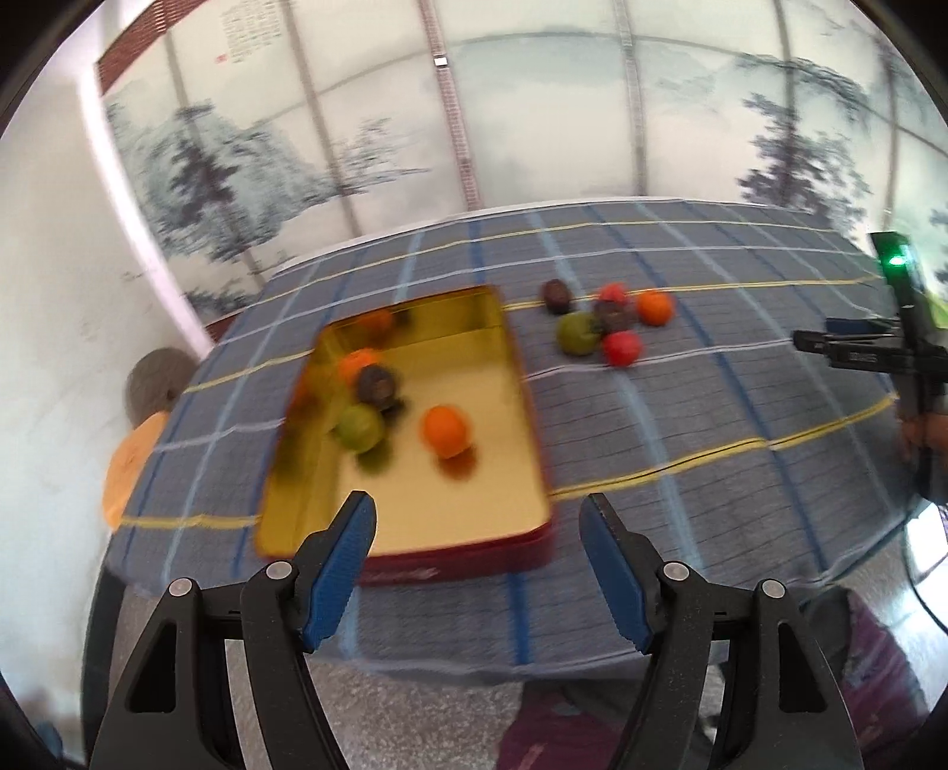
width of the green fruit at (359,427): 3.7 cm
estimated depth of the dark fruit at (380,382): 28.4 cm
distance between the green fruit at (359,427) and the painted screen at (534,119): 92.3 cm
